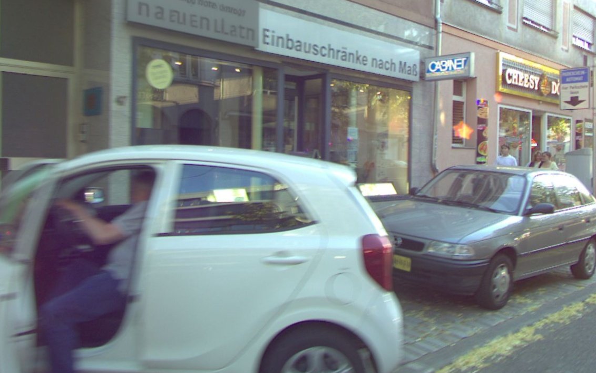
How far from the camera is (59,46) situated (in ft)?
23.4

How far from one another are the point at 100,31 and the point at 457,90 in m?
9.99

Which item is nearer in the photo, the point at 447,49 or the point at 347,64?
the point at 347,64

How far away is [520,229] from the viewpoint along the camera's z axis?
5.71 meters

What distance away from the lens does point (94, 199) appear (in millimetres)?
4150

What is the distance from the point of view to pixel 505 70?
561 inches

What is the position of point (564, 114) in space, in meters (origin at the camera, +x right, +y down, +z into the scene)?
(9.17, -2.42, 18.91)

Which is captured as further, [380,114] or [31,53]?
[380,114]

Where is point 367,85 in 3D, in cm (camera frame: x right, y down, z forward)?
(153, -219, 1183)

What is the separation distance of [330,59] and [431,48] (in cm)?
370

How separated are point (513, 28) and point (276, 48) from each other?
30.7 feet

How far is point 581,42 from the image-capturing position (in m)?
18.8

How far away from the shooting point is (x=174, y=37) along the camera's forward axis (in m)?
7.14

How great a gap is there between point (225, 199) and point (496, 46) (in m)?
12.7

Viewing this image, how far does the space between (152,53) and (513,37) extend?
11111 millimetres

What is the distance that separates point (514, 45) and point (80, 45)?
12.0 metres

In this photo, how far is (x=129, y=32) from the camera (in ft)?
22.0

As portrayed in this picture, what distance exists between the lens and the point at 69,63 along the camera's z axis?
23.6 feet

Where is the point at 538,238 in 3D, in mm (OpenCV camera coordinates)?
(2596, 535, 5972)

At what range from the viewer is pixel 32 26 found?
6755mm

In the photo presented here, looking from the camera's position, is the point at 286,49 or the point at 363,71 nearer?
the point at 286,49

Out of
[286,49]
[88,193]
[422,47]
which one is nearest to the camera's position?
[88,193]

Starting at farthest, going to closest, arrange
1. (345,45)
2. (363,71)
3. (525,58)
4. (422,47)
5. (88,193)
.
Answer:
1. (525,58)
2. (422,47)
3. (363,71)
4. (345,45)
5. (88,193)
